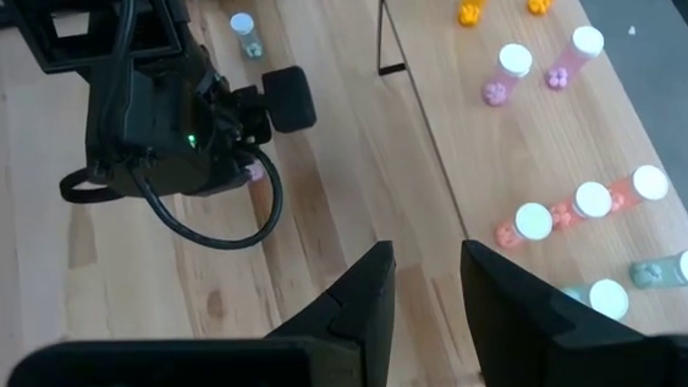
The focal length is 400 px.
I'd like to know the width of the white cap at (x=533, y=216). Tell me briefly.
The real width of the white cap at (x=533, y=216) is roughly 2.6 cm.

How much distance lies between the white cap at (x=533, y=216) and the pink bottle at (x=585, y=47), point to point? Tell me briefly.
The white cap at (x=533, y=216) and the pink bottle at (x=585, y=47) are 15.3 cm apart.

